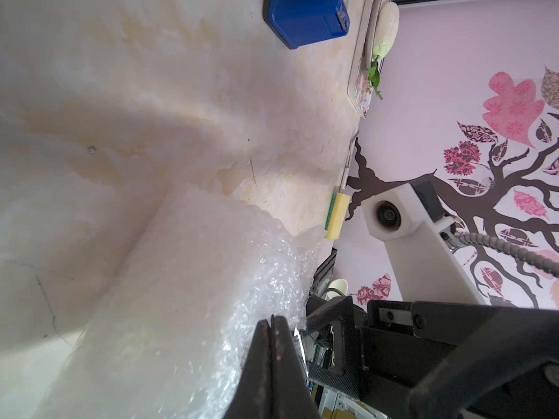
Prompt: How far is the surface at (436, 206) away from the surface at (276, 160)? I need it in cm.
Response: Roughly 17.5 cm in a straight line.

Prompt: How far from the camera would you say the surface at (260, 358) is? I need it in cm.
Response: Roughly 7.3 cm.

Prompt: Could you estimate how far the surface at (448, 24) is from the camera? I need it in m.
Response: About 0.635 m.

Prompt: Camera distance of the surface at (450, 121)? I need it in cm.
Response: Depth: 65.0 cm.

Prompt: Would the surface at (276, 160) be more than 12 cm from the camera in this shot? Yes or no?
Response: Yes

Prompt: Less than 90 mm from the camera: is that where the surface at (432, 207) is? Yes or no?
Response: No

